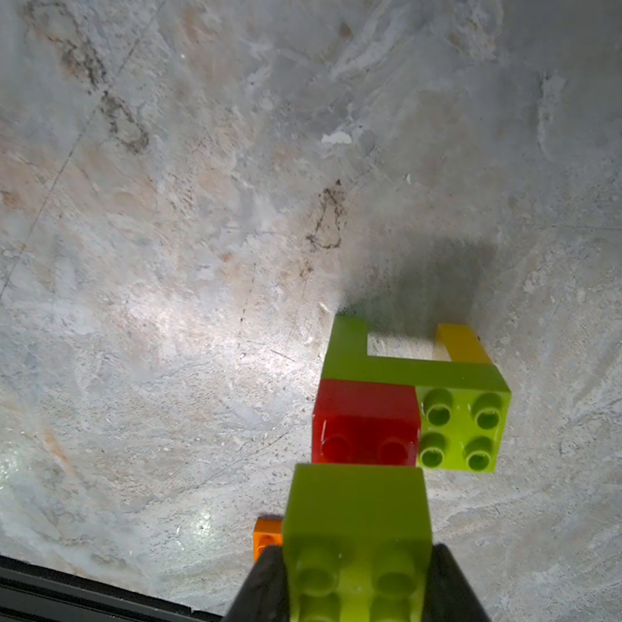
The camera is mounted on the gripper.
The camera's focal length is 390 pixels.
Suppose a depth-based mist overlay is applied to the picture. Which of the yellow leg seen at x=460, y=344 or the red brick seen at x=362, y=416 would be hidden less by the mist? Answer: the red brick
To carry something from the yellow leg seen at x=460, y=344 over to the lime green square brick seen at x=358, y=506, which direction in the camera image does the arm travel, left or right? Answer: left
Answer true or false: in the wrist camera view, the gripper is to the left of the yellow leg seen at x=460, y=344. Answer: true
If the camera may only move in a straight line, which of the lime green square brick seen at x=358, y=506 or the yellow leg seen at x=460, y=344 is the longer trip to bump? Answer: the yellow leg
